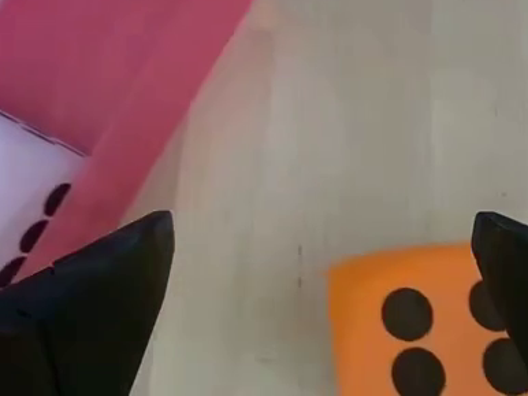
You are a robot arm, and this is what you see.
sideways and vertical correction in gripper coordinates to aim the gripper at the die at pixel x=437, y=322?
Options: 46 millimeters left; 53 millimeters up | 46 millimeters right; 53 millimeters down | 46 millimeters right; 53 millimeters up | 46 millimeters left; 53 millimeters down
46 millimeters right; 53 millimeters down

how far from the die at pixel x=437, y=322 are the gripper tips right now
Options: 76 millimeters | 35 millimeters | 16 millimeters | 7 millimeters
76 millimeters

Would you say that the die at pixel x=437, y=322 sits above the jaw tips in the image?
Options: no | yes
no

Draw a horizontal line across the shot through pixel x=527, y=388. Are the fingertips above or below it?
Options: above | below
above

